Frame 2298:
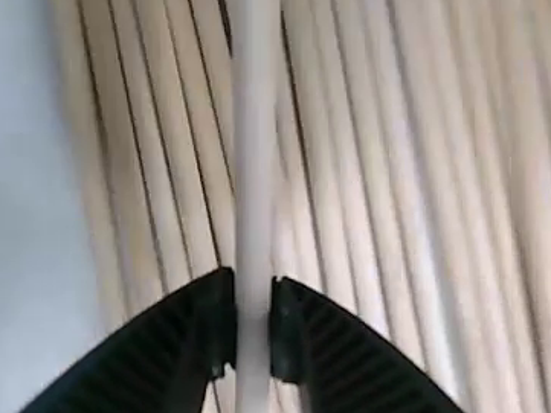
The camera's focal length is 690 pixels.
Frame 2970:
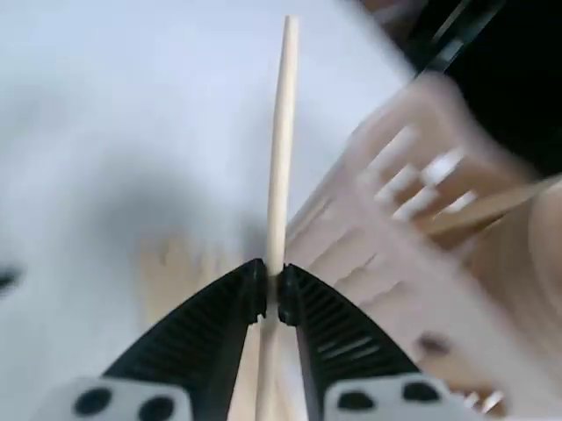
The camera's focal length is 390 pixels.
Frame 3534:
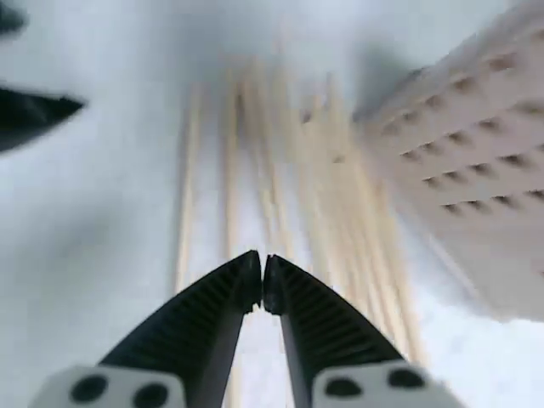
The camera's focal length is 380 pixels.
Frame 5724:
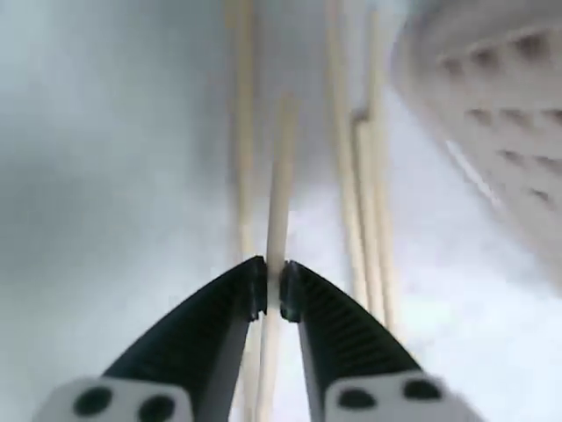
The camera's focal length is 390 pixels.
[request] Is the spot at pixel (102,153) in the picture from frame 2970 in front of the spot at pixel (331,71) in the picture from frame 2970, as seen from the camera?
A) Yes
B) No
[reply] A
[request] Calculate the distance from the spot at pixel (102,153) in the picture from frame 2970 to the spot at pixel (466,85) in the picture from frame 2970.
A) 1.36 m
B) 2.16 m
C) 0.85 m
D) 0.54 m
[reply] D
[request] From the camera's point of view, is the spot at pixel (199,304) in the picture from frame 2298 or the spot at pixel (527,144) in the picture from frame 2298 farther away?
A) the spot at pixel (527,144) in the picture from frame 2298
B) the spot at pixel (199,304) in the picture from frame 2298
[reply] A
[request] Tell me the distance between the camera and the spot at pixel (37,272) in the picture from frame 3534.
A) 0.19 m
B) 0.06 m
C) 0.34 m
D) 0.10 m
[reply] A
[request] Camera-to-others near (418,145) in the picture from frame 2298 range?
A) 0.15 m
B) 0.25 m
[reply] A
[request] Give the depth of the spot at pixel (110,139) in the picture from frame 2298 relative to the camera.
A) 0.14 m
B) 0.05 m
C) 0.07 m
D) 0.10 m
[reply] A
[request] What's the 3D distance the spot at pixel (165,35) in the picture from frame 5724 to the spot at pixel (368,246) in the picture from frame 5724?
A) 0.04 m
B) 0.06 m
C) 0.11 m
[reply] C
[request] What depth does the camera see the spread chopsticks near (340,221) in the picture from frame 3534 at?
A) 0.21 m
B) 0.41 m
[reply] A
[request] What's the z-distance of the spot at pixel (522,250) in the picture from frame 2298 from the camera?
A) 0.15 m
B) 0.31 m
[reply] A
